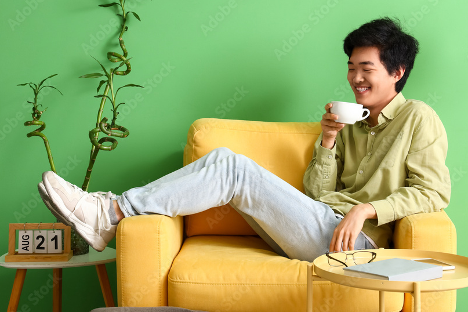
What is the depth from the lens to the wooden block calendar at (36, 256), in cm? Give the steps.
Edges: (8, 242), (70, 241)
Physical size across the view ~ 23.2 cm
Size in pixels = sqrt((70 - 8)**2 + (242 - 241)**2) = 62 px
Focal length ~ 470 px
Depth = focal length * physical size / size in pixels = 470 * 23.2 / 62 = 175.9 cm
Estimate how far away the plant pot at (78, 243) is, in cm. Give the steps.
Edges: (73, 229), (73, 255)
Physical size across the view ~ 10.0 cm
Size in pixels = 255 - 229 = 26 px
Depth = focal length * physical size / size in pixels = 470 * 10.0 / 26 = 180.8 cm
